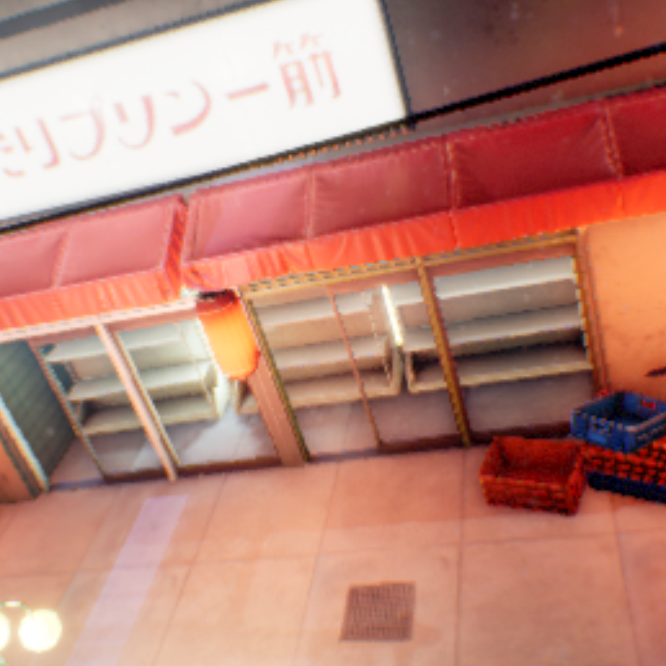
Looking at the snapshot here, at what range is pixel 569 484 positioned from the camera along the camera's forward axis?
27.0 feet

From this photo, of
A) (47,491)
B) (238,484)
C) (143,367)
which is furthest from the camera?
(143,367)

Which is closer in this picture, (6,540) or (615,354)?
(615,354)

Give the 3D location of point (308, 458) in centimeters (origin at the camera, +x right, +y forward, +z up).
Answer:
(-32, 1026, -152)

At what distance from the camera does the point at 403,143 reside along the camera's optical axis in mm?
7677

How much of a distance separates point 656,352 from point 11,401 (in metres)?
7.99

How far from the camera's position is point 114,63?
7.87 metres

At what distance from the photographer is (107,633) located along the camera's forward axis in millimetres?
8758

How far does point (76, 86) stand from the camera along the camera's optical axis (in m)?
8.06

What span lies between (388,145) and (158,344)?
4.81 meters

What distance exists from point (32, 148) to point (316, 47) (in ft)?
10.7

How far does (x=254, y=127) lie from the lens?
801 centimetres

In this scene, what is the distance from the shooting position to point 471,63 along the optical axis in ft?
24.4

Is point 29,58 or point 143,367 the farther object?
point 143,367

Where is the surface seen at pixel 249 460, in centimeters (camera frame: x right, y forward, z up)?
(-107, 1042, -158)

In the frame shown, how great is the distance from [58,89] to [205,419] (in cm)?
522

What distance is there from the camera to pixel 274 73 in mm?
7690

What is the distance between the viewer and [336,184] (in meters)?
7.62

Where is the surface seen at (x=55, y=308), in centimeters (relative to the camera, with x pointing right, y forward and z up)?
(-276, 809, 26)

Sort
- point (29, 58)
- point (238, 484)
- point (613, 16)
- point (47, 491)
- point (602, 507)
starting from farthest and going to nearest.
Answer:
point (47, 491) → point (238, 484) → point (602, 507) → point (29, 58) → point (613, 16)

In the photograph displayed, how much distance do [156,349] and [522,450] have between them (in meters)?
5.49

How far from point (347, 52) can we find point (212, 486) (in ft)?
18.3

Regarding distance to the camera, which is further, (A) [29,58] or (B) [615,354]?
(B) [615,354]
